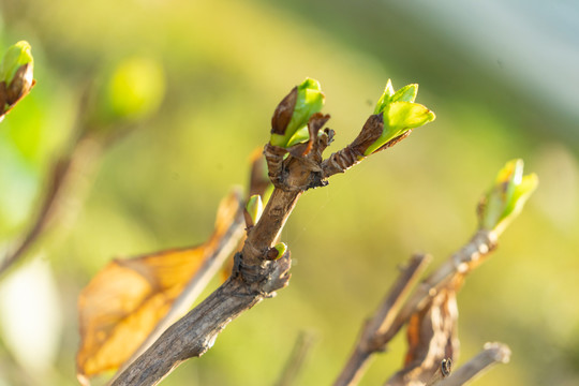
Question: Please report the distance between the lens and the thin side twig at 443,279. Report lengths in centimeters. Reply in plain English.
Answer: 15.6 centimetres.

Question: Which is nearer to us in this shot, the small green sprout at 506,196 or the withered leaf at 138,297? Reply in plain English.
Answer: The small green sprout is closer to the camera.

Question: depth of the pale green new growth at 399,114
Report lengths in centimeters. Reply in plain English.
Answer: Approximately 12.3 centimetres.

